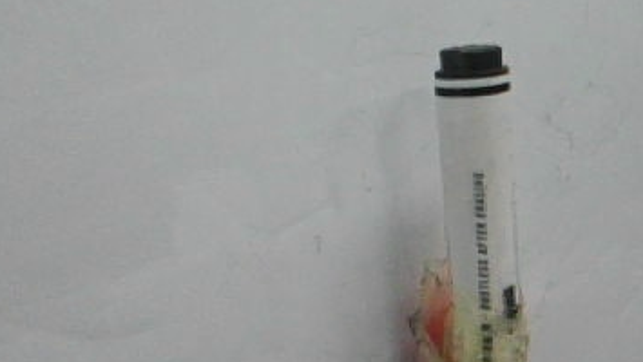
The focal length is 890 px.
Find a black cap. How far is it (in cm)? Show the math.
Position in the image: (460, 62)
Edges: (441, 64), (503, 58)
Span in the image = sqrt((503 - 441)**2 + (64 - 58)**2) = 62 px
True span ~ 1.2 cm
Depth = focal length * true span / span in the image = 890 * 1.2 / 62 = 17.2 cm
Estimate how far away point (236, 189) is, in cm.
17.8
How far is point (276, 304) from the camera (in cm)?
18.6
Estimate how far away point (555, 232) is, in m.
0.222
